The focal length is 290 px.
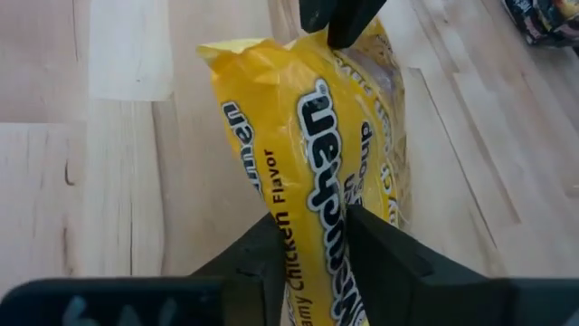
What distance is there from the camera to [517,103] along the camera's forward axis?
0.321 metres

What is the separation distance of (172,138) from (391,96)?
0.380 feet

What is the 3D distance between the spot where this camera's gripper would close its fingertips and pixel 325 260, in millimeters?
20

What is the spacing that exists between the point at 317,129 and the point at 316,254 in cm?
3.9

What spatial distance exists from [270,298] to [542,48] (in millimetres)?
528

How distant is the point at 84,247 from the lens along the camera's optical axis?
0.128m

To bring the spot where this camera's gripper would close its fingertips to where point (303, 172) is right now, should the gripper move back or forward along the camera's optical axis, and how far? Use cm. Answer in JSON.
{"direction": "back", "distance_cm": 2.5}

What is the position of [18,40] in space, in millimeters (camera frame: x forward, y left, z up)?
(151, 142, 65)

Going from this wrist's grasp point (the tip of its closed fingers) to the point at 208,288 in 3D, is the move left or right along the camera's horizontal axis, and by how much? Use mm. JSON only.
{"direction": "left", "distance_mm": 20}

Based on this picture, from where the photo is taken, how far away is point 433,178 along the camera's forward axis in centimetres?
22.6

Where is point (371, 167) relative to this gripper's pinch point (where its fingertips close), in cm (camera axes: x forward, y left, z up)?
(0.3, -2.1, 1.8)

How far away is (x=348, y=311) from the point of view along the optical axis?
101 mm

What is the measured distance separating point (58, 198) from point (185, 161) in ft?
0.190

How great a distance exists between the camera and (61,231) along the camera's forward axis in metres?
0.127

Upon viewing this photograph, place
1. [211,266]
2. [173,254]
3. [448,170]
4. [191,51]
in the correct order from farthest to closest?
[448,170] > [191,51] > [173,254] > [211,266]

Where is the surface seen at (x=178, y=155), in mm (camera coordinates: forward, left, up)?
(159, 62, 6)

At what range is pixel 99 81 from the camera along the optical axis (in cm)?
15.8

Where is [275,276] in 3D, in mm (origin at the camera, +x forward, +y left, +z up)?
(72, 4, -27)

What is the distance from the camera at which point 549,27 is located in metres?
0.362

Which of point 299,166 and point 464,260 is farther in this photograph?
point 464,260

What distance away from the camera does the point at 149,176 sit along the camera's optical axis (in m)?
0.150

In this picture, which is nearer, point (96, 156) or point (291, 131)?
point (291, 131)

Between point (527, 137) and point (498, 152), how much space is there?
0.064 metres

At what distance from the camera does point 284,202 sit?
0.282ft

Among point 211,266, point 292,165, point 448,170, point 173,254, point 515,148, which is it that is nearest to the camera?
point 211,266

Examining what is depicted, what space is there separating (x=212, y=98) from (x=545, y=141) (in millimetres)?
347
